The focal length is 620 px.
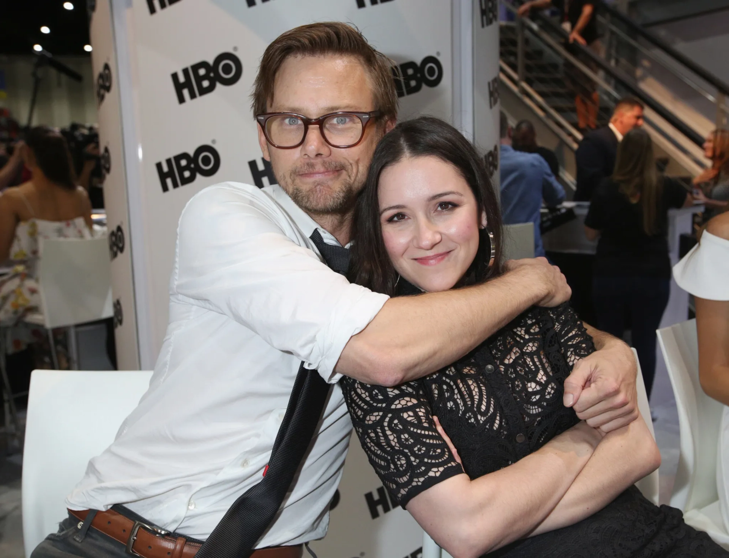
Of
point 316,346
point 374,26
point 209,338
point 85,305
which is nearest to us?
point 316,346

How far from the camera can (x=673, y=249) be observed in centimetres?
473

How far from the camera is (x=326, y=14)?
2092 mm

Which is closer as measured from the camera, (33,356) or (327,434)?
(327,434)

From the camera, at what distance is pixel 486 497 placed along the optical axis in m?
1.11

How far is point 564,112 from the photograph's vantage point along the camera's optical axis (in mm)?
7027

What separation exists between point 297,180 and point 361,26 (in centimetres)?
94

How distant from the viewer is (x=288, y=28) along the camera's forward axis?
82.5 inches

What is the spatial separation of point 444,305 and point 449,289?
9.6 inches

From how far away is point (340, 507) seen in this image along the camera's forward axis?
2.24m

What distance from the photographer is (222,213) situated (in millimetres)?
1188

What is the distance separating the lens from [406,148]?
1401mm

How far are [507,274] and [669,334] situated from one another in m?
0.76

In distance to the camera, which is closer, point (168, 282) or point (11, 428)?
point (168, 282)

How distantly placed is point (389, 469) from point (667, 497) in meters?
2.54

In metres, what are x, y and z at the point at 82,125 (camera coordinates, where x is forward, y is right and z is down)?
(12.02, -5.43, -2.96)

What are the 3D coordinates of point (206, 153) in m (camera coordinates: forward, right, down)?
(2.22, -0.56, -0.45)

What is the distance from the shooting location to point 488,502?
1.11 m

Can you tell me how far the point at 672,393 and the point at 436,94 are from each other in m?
3.19

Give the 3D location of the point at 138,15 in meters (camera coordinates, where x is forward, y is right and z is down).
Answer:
(2.19, -0.80, -0.93)

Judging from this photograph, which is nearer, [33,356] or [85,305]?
[85,305]

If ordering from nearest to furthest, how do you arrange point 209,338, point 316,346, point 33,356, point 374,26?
point 316,346 → point 209,338 → point 374,26 → point 33,356

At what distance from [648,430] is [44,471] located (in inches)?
57.4
